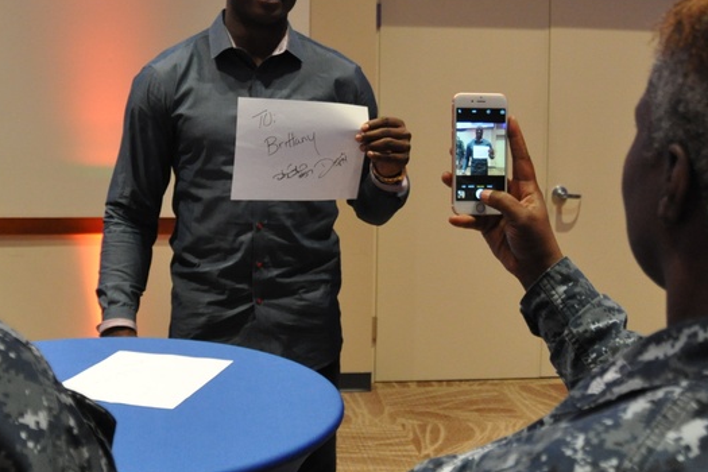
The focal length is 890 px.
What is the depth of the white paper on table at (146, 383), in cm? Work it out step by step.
Opposite edges: (62, 382), (231, 361)
Actual size ~ 27.9 cm
Size in the image = sqrt((231 - 62)**2 + (382 - 361)**2) = 170 px
Distance from the camera = focal length * actual size / size in the image = 890 * 27.9 / 170 = 146.1 cm
